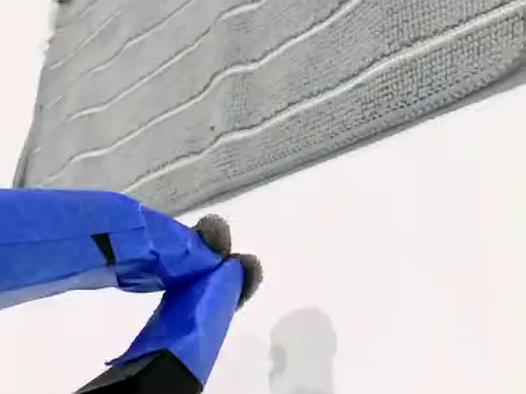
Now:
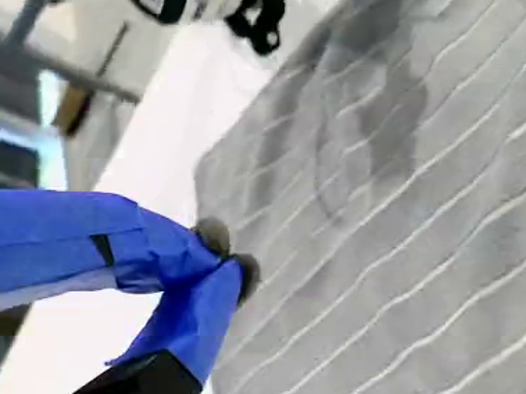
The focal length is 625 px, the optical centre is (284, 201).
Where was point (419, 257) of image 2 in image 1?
out of view
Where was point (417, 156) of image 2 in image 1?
out of view
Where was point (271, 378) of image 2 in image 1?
[105, 97]
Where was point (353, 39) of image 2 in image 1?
out of view
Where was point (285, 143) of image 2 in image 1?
out of view
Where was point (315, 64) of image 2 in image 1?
out of view
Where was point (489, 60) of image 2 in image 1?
out of view
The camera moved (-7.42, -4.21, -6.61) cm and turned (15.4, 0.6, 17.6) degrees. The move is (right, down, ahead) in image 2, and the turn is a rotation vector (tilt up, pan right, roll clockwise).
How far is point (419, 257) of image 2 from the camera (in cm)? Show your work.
Same point in image 1: out of view, so can't triangulate
Estimated depth ~ 28.2 cm
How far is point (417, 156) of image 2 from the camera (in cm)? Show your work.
Same point in image 1: out of view, so can't triangulate
Estimated depth ~ 29.8 cm
